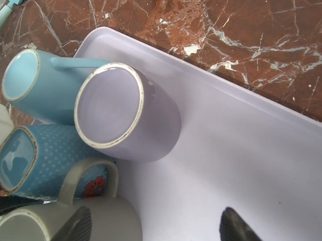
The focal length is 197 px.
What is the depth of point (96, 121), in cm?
17.4
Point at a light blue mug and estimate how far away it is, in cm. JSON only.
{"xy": [22, 79], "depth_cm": 20.4}
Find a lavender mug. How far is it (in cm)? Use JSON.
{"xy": [110, 106], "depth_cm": 17.3}
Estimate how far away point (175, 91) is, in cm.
24.6
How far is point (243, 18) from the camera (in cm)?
24.0
